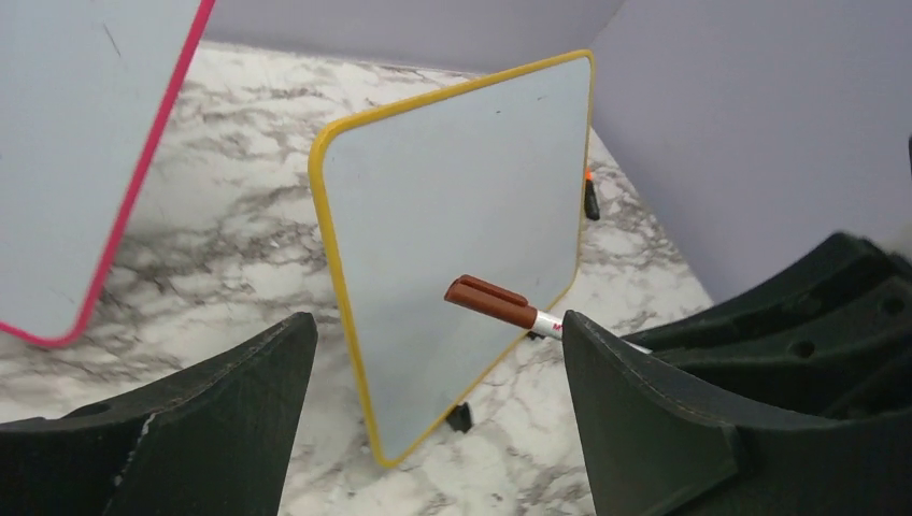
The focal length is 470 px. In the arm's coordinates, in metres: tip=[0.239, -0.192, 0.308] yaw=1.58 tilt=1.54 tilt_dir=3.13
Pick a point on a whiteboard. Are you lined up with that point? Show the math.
Whiteboard: pixel (447, 169)
Where the gripper would land if it went straight down: (291, 500)
Offset right in the picture ≈ 0.038 m
Offset up in the picture ≈ 0.176 m
Picture right, in the arm's axes = (cos(yaw), sin(yaw)) = (cos(1.58), sin(1.58)) = (-0.009, 1.000)
Picture up, in the arm's axes = (-sin(yaw), cos(yaw)) = (-1.000, -0.009)
Move = offset right × picture right + offset up × picture up = 0.038 × (-0.009, 1.000) + 0.176 × (-1.000, -0.009) = (-0.176, 0.036) m
New position = tip + move = (0.239, -0.192) + (-0.176, 0.036) = (0.063, -0.156) m
Distance to move = √((-0.176)² + 0.036²) = 0.180 m
Lined up (within 0.02 m)? 0.180 ≥ 0.02, so no
